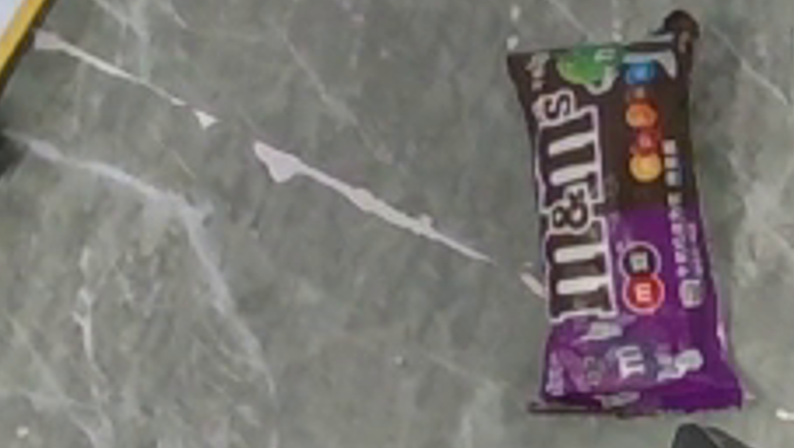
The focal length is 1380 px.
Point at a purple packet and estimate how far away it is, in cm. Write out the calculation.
Pixel: (638, 341)
Edge pixels: (593, 47), (641, 412)
Size in the image = √((641 − 593)² + (412 − 47)²) = 368 px
Real size ≈ 11.2 cm
Distance = focal length × real size ÷ size in the image = 1380 × 11.2 ÷ 368 = 42.0 cm
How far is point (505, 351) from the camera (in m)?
0.438
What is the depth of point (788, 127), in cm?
41.7
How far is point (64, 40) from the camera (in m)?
0.536
